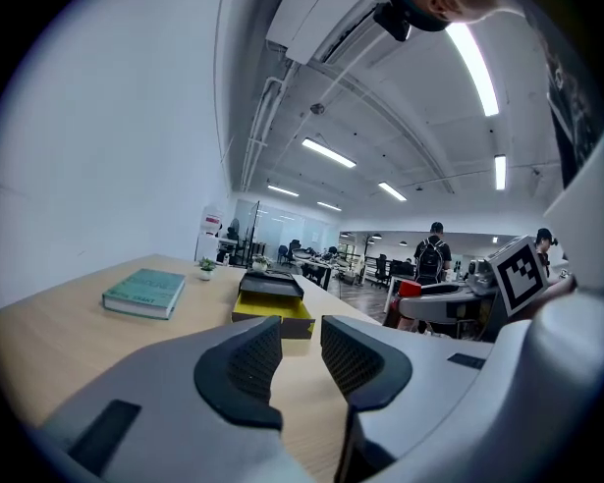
From where the picture was taken, the point at 361,181 is about 5.00 metres away.
From the lens, the point at 278,120 is about 2.96 metres away.
From the viewpoint of this photo, the point at 277,216 is 5.44 metres away.
Between the point at 243,192 and the point at 294,161, the one lying at greater depth is the point at 243,192.
From the lens, the point at 353,245 is about 5.39 metres away.
The point at 402,205 is at a depth of 4.97 metres.
The real-world distance between the point at 278,120 and the point at 243,192 is approximately 3.19 metres.
